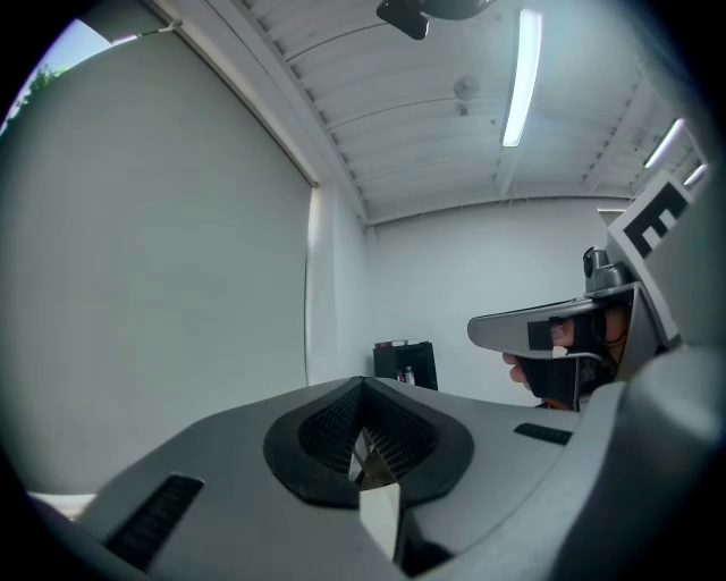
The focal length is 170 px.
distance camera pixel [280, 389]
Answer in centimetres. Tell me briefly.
The estimated depth of pixel [280, 389] from the camera is 83.8 centimetres.
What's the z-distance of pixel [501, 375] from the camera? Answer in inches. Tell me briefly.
The camera is separated from pixel [501, 375] by 59.6 inches.
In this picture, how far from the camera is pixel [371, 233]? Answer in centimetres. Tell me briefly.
The estimated depth of pixel [371, 233] from the camera is 243.6 centimetres.
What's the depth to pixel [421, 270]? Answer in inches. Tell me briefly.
Measured from the camera, pixel [421, 270] is 83.8 inches away.
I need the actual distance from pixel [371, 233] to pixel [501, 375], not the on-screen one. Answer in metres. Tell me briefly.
A string stretched from pixel [371, 233] to pixel [501, 375] would measure 2.502 metres.
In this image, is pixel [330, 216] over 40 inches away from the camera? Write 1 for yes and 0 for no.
1
